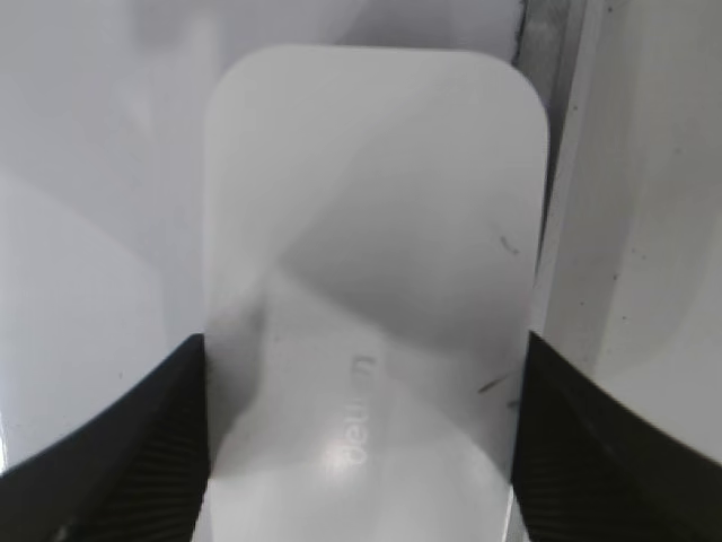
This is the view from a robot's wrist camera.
Relative to the camera, point column 378, row 171 sits at a depth of 96 millimeters.
Between point column 677, row 489 and point column 640, row 357, the distance is 98 millimeters.
Of point column 698, row 487 and point column 228, row 159, the one in front from the camera's view is point column 698, row 487.
The camera sees point column 389, row 447 at a depth of 104 millimeters.
Relative to the camera, point column 677, row 489 sits at a depth of 66 millimeters.
Point column 563, row 514 lies at roughly 87 millimeters from the camera.
The scene depth at point column 640, row 357 is 155 millimeters.
